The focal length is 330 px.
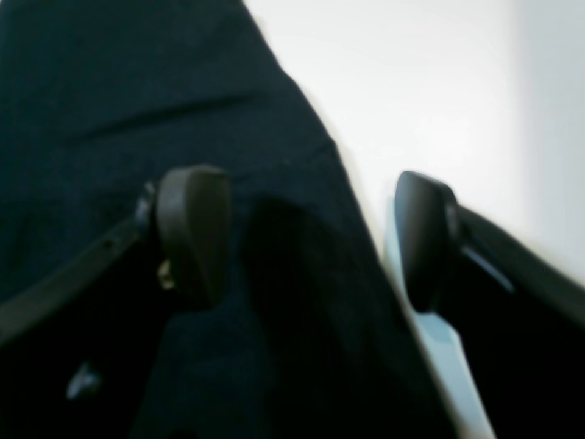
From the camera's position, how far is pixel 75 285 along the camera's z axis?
0.205 feet

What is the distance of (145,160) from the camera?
5.22 inches

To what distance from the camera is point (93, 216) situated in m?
0.13

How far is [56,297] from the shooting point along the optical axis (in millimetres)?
59

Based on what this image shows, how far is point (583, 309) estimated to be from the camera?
0.168 ft

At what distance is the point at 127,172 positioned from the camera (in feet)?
0.44

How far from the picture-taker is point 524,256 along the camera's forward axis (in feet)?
0.21

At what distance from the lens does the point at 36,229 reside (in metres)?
0.14

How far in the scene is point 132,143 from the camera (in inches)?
5.32
